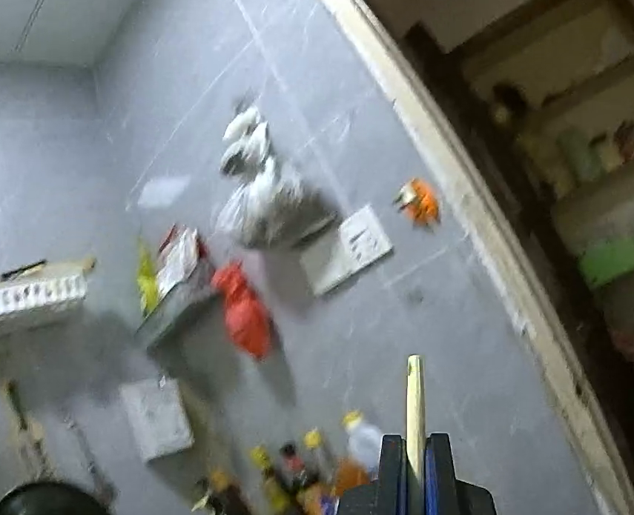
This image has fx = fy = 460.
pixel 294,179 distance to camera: 76.6 centimetres.
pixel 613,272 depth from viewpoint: 146.8 centimetres.
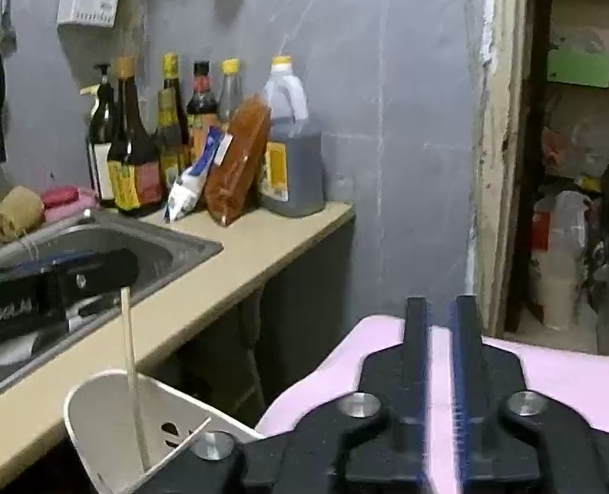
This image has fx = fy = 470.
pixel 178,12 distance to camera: 87.4 centimetres.
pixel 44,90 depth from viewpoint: 78.7 centimetres.
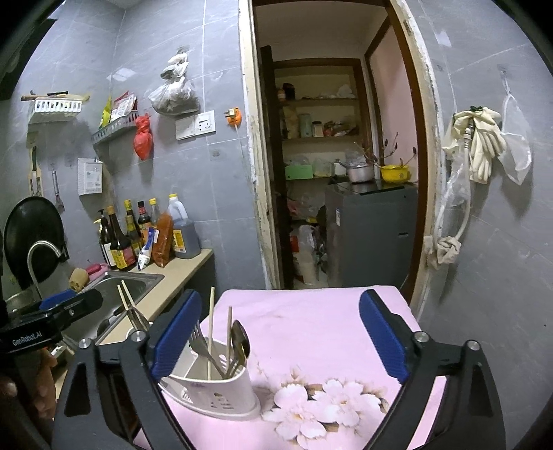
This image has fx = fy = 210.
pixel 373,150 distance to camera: 172.7 centimetres.
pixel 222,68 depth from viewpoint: 61.2 centimetres.
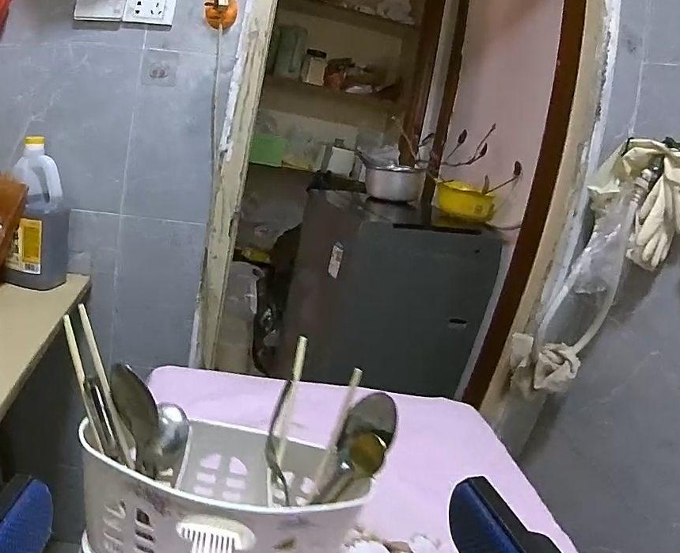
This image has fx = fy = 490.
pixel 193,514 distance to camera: 24.4 centimetres.
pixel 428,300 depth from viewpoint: 143.2 centimetres.
